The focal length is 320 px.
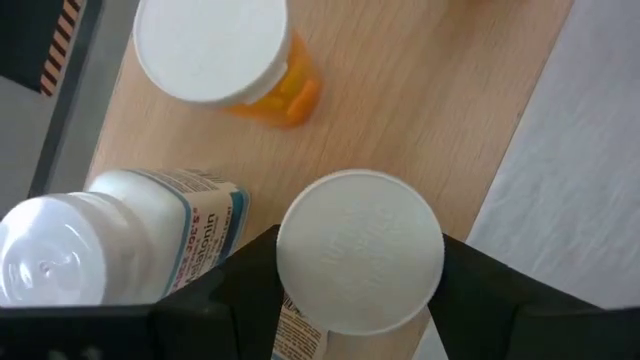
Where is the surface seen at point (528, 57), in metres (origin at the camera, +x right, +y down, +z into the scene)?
(0.084, -0.051, 0.130)

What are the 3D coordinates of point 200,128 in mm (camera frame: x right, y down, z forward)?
(-61, -27, 161)

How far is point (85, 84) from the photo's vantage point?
1.367 metres

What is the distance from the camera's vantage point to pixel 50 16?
1.382 meters

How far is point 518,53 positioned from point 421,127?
4.8 cm

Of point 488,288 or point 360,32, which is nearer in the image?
point 488,288

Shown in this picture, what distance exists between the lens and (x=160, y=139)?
16.6cm

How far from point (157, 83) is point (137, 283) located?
5.6 cm

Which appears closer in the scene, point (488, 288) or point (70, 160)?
point (488, 288)

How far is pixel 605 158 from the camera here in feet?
0.843

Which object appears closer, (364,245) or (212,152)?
(364,245)

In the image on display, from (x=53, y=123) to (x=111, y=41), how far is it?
0.455 metres

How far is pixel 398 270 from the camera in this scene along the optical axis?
0.082 meters

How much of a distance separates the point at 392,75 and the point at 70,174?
5.581 ft

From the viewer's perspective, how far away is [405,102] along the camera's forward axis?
140mm

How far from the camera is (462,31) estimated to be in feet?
0.442

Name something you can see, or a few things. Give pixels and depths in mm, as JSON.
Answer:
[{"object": "white labelled bottle", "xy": [130, 249], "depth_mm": 90}]

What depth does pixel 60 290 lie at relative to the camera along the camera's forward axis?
82 millimetres
